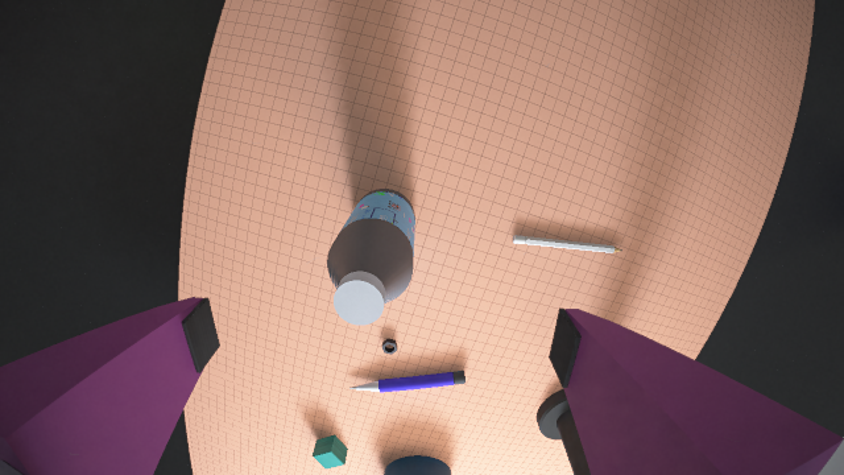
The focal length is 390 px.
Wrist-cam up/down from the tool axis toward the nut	down
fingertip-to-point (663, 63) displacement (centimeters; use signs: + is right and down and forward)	27.7, -12.5, 29.0
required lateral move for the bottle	left
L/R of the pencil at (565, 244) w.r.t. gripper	right
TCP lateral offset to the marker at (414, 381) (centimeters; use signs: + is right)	0.5
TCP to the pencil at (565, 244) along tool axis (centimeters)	28.1
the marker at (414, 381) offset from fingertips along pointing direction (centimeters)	27.3
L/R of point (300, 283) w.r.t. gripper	left
